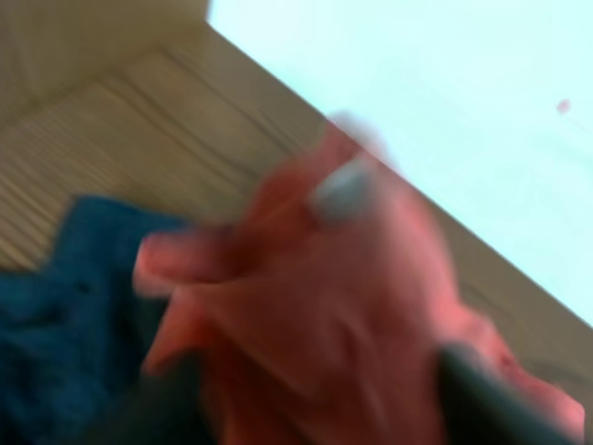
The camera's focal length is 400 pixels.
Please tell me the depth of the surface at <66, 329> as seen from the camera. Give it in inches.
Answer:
11.2 in.
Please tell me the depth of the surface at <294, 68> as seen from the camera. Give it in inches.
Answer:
18.7 in.
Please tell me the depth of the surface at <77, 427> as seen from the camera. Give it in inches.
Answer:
10.3 in.
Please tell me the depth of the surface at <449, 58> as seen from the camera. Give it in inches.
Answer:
14.0 in.
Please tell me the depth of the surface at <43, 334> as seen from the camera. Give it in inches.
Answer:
11.0 in.
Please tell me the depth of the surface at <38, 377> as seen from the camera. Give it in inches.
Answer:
10.6 in.
